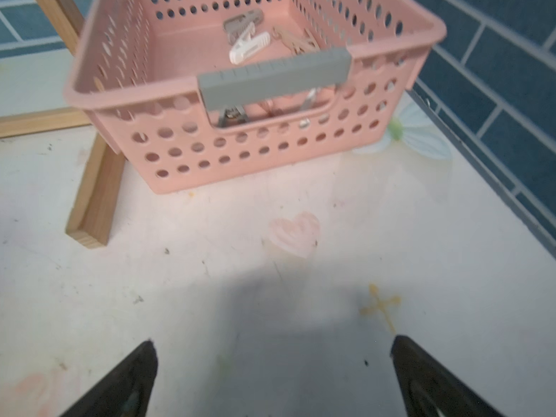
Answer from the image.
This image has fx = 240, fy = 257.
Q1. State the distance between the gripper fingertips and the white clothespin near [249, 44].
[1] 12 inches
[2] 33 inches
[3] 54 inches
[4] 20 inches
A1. 1

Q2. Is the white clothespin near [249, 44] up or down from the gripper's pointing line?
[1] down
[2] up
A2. 2

